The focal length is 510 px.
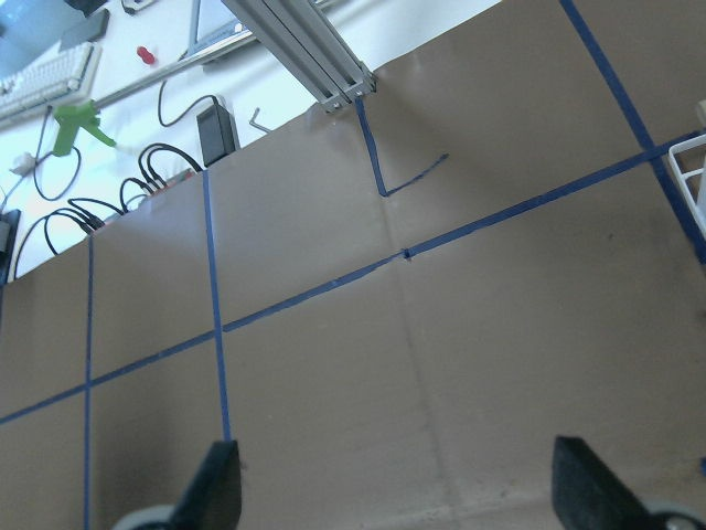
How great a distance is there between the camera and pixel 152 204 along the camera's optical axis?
0.749 meters

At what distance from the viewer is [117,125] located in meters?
0.994

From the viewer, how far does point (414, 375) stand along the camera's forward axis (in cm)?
48.0

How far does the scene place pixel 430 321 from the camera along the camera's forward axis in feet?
1.599

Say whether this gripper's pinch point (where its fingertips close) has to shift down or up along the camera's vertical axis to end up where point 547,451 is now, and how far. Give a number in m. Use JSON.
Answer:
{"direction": "down", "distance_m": 0.090}

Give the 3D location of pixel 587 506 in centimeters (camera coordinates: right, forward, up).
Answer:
(5.6, 12.3, -5.8)

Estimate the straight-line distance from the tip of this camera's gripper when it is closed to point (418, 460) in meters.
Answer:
0.321

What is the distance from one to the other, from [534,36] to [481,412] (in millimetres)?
375

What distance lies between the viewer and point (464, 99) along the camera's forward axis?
0.540m

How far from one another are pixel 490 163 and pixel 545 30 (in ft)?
0.493

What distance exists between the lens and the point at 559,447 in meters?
0.139

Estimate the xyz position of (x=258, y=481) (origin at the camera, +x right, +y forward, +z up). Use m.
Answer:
(-0.100, 0.529, -0.224)

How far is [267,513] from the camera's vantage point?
0.514m

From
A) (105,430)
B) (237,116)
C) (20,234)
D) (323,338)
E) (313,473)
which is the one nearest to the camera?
(313,473)

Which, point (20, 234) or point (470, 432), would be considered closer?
point (470, 432)

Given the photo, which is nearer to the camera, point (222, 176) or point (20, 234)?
point (222, 176)

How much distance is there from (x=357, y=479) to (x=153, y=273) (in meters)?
0.406

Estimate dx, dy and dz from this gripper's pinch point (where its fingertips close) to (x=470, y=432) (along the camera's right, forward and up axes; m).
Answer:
(0.087, 0.281, -0.086)

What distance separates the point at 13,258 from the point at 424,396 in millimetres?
940

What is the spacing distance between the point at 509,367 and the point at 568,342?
0.173 feet

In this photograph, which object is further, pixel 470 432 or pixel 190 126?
pixel 190 126

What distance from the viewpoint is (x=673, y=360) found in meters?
0.385

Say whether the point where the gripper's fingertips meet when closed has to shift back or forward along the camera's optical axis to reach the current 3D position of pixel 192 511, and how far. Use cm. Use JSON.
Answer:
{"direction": "back", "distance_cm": 5.0}

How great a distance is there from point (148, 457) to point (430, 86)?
1.778 feet

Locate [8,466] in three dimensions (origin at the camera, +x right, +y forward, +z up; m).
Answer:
(-0.507, 0.743, -0.294)

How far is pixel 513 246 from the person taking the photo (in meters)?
0.470

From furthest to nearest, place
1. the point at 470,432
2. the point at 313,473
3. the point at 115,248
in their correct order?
the point at 115,248 → the point at 313,473 → the point at 470,432
